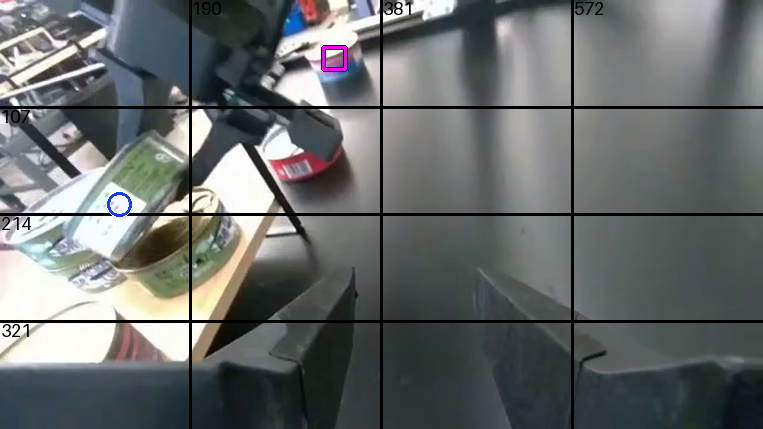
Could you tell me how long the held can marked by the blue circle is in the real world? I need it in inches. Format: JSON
{"result_in": 3.2}
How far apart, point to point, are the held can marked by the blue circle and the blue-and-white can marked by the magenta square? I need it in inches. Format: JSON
{"result_in": 16.6}
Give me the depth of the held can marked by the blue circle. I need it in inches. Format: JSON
{"result_in": 9.0}
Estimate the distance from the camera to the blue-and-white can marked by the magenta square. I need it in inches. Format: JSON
{"result_in": 22.6}
